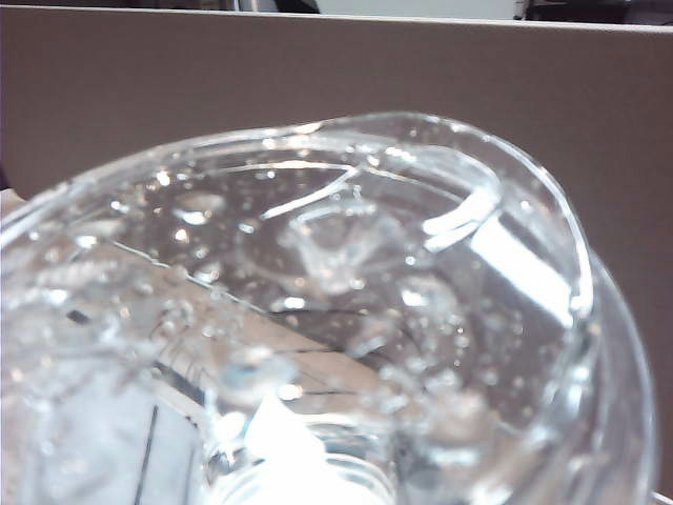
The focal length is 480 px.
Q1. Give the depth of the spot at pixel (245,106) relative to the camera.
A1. Around 44.4cm.

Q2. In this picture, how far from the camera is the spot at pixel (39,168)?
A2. Around 76.4cm.

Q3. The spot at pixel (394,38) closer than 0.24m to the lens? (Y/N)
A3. N.

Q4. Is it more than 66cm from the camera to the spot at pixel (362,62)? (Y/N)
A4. N.

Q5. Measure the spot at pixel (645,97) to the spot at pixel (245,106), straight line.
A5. Around 31.8cm.

